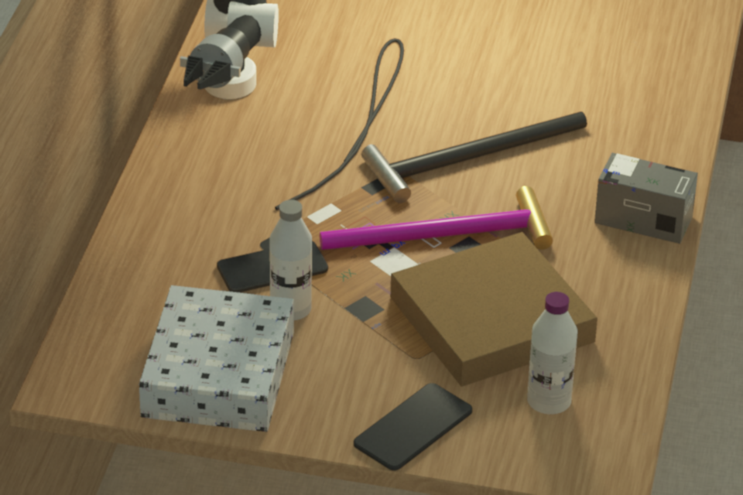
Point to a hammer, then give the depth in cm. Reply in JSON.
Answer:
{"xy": [450, 227], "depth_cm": 375.4}

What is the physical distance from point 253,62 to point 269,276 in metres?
0.472

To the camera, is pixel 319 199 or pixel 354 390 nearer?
pixel 354 390

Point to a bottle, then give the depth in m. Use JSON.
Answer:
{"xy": [552, 356], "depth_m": 3.431}

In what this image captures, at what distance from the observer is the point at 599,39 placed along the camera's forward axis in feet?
13.617

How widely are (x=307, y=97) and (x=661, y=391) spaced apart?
2.608ft

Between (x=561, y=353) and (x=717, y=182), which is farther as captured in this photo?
(x=717, y=182)

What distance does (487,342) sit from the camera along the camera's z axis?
3532mm

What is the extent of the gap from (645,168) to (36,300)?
86.4 cm

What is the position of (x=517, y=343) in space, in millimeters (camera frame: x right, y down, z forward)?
(190, 124, 3532)

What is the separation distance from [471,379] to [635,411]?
216mm

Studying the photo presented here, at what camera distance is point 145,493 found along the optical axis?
14.016 ft

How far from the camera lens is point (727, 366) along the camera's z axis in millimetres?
4531

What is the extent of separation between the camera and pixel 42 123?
144.24 inches

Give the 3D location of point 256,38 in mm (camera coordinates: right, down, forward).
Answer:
(-156, -285, 3696)

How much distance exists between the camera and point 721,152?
4991 millimetres

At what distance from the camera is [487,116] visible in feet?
13.098

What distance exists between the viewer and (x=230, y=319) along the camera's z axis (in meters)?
3.535

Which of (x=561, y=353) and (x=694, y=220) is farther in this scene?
(x=694, y=220)
